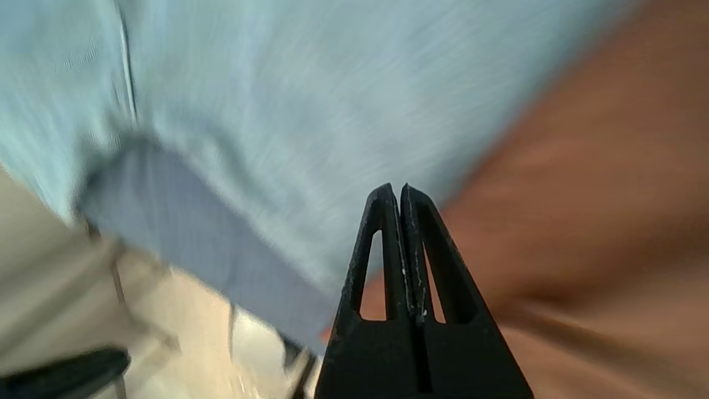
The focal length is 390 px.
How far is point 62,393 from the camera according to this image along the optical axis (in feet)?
0.772

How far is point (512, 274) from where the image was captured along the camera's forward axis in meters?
0.181

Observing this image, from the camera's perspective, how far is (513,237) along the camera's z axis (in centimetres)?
17.0

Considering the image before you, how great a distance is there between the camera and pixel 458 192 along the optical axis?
175mm

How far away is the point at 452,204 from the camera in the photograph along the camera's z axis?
17.9 centimetres
